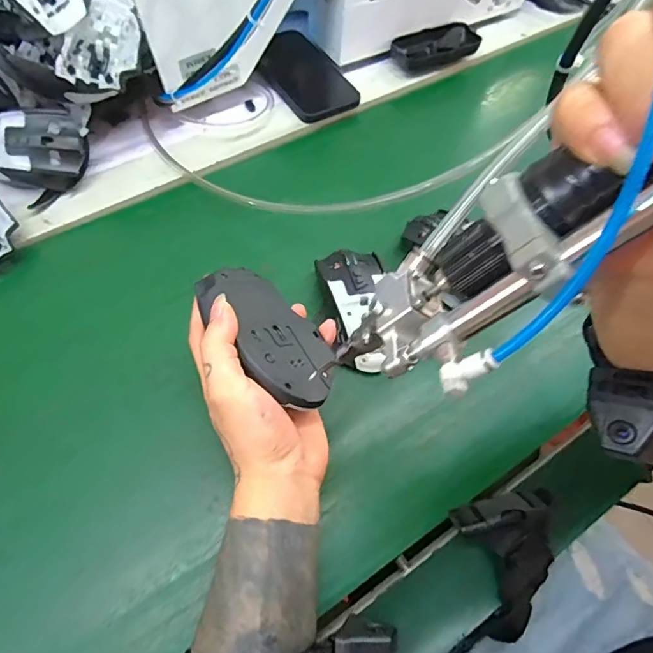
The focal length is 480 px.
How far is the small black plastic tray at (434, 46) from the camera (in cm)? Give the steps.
Edge pixels: (393, 61), (478, 35)
Physical size across the view ≈ 11.3 cm
Apparent size = sqrt((478 - 393)^2 + (61 - 35)^2) = 89 px
Depth = focal length * physical size / apparent size = 480 * 11.3 / 89 = 60.9 cm
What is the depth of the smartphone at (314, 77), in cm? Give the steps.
Edge pixels: (274, 36), (343, 114)
Physical size across the view ≈ 12.6 cm
Apparent size = sqrt((343 - 274)^2 + (114 - 36)^2) = 104 px
Depth = focal length * physical size / apparent size = 480 * 12.6 / 104 = 58.2 cm
